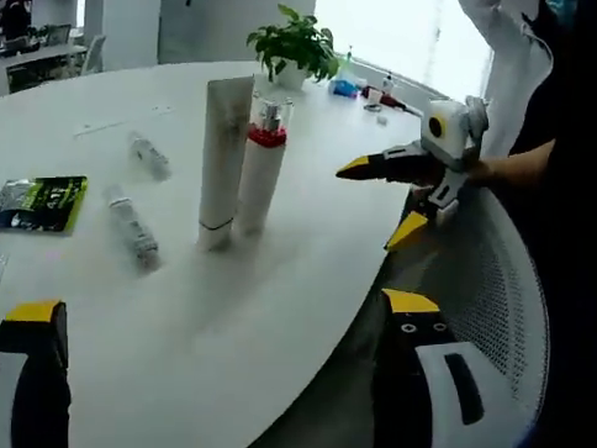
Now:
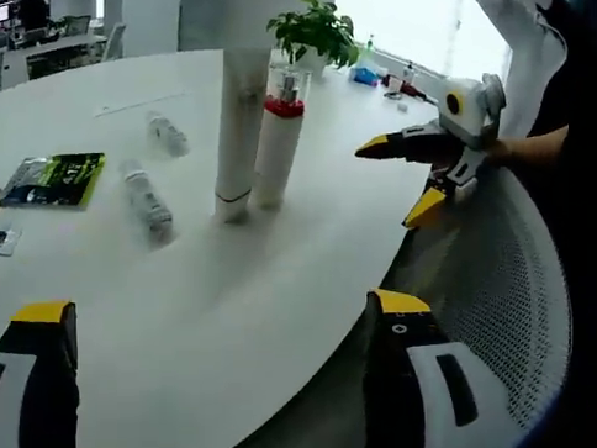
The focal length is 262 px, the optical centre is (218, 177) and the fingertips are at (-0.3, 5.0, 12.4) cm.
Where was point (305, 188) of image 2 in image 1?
[286, 210]
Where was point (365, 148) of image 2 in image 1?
[346, 169]
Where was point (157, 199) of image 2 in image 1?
[142, 228]
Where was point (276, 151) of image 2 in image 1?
[259, 179]
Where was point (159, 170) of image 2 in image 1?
[143, 195]
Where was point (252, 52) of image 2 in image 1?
[236, 82]
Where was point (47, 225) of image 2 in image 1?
[33, 251]
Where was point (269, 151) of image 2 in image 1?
[252, 179]
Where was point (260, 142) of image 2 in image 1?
[243, 171]
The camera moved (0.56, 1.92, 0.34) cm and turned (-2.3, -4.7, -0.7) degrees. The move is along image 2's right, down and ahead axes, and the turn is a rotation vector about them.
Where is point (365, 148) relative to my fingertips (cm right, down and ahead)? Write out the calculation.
Match in image 1: (346, 169)
Lens distortion: too large to triangulate
Estimated depth ≈ 29.4 cm
Right of the camera ≈ 18.8 cm
Down from the camera ≈ -3.7 cm
From the fingertips = (right, down, depth) - fingertips = (18.8, -3.7, 29.4) - (-0.3, 5.0, 12.4) = (19.1, -8.7, 17.0) cm
Between the fingers? no
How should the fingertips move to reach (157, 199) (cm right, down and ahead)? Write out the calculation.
Match in image 1: (142, 228)
Lens distortion: too large to triangulate
Estimated depth ≈ 27.6 cm
Right of the camera ≈ -6.6 cm
Down from the camera ≈ 2.3 cm
From the fingertips = (right, down, depth) - fingertips = (-6.6, 2.3, 27.6) - (-0.3, 5.0, 12.4) = (-6.3, -2.7, 15.2) cm
Between the fingers? no
